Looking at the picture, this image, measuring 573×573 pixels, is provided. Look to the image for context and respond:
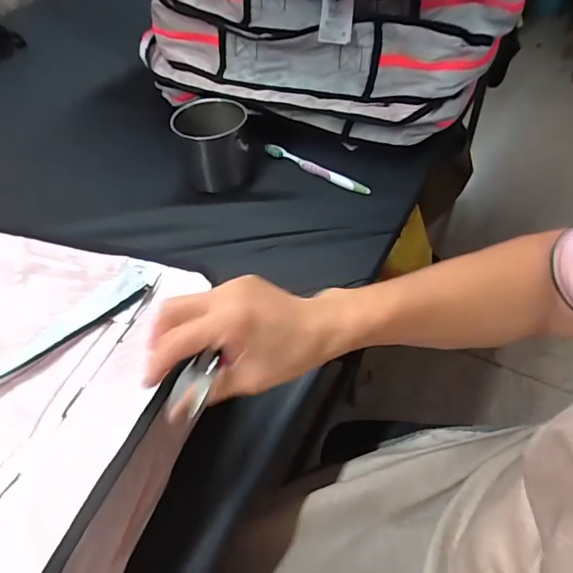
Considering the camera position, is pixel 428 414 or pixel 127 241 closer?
pixel 127 241

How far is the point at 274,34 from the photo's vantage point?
2.145 feet

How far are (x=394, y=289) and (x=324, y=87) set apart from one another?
17.02 inches

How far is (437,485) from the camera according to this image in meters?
0.46

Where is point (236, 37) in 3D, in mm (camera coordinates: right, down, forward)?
(-73, -368, 665)

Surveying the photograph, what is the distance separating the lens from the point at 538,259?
345 millimetres

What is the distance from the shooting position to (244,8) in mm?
665

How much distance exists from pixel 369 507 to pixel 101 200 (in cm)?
67.9

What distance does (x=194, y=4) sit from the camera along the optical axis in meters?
0.66

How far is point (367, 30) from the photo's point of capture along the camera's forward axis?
1.994ft

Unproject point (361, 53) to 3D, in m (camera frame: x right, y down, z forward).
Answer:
(0.107, -0.331, 0.635)

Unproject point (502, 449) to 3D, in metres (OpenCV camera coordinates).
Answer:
(0.217, 0.164, 0.446)

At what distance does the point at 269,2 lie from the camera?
0.64 metres

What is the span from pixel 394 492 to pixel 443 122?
48.0 cm

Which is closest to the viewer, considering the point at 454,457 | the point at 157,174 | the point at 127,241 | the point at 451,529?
the point at 451,529

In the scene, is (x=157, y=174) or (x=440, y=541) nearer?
(x=440, y=541)

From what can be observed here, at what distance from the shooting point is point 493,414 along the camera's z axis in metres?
1.21

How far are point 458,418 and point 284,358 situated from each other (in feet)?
3.56

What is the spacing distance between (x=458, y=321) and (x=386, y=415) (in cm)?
93.1

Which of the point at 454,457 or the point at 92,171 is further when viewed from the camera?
the point at 92,171

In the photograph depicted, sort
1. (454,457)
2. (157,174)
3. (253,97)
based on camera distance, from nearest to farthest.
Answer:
1. (454,457)
2. (253,97)
3. (157,174)

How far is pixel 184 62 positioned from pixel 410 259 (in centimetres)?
53.2

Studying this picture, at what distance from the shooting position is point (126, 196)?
2.635 ft
